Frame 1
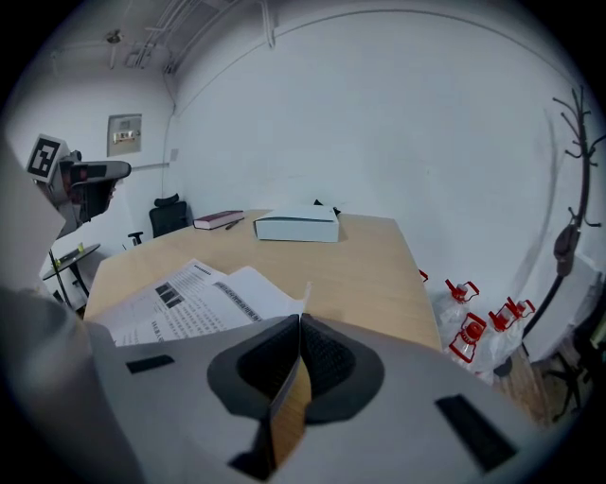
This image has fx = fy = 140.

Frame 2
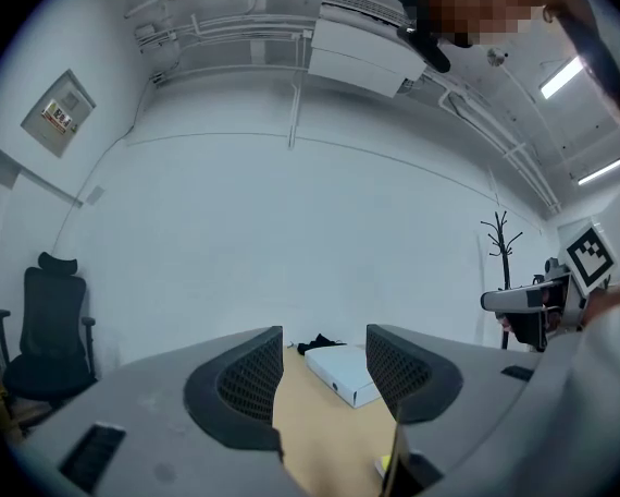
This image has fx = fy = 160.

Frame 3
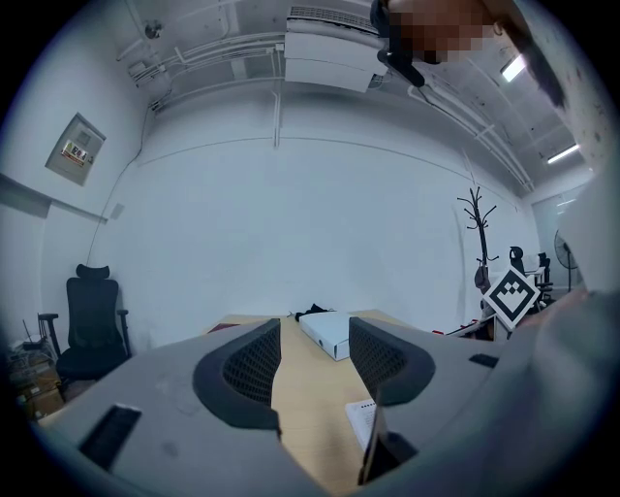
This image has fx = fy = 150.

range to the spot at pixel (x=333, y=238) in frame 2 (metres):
0.955
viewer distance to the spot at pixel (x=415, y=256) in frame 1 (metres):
0.662
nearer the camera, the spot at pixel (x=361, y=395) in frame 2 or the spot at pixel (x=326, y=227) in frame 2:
spot at pixel (x=361, y=395) in frame 2
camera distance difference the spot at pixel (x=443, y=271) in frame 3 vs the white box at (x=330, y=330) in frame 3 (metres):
0.548
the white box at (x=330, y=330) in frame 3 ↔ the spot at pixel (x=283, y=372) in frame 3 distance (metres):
0.215
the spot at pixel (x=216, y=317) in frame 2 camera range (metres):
0.796
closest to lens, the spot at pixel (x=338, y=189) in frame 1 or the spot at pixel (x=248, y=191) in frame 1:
spot at pixel (x=338, y=189) in frame 1
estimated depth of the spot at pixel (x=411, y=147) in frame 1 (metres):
0.492
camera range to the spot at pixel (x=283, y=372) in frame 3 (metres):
0.331
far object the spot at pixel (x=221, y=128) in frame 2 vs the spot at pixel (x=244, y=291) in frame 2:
spot at pixel (x=221, y=128) in frame 2
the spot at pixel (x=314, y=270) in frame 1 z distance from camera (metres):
0.263
